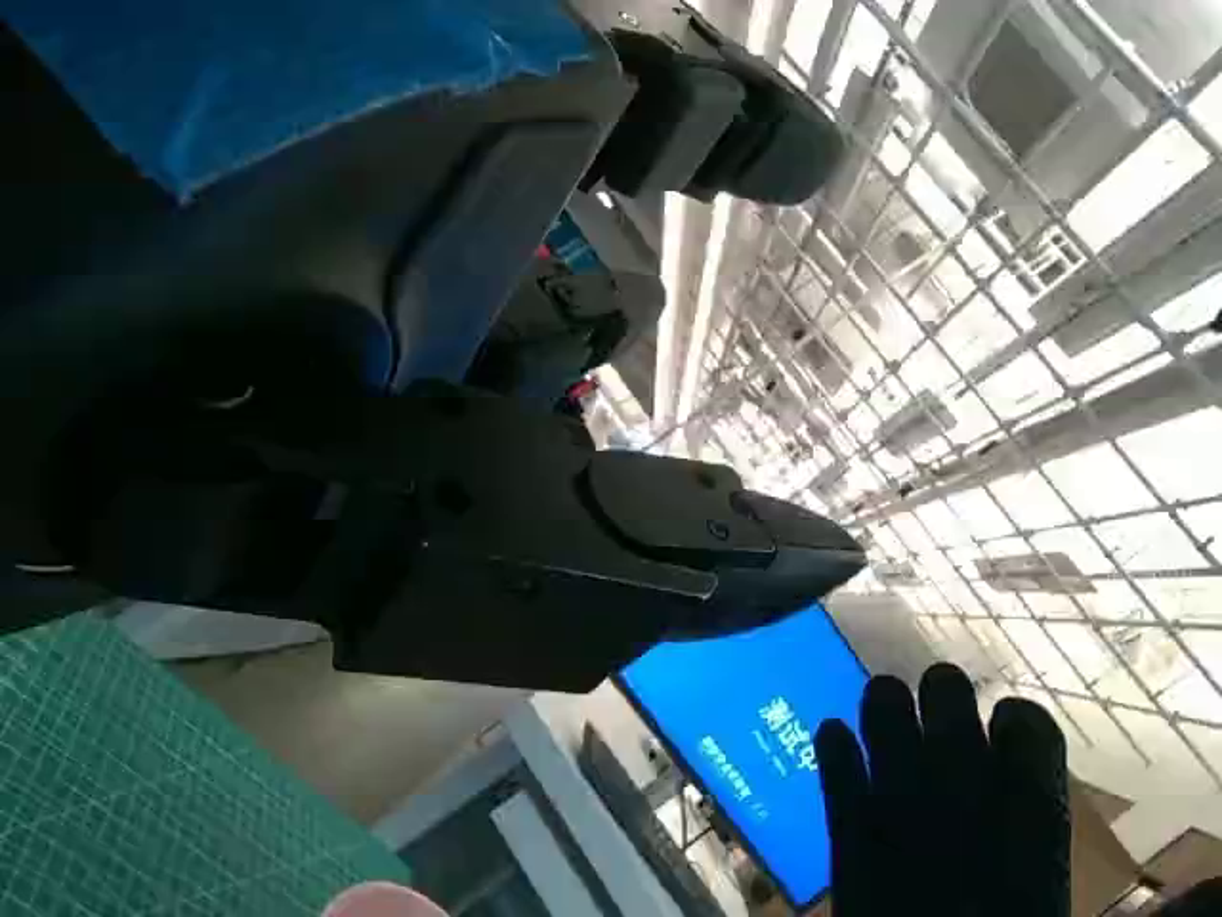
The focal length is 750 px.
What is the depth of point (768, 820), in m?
1.176
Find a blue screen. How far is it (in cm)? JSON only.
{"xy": [774, 755], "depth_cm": 119.1}
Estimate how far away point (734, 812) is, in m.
1.168
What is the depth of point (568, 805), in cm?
101.7
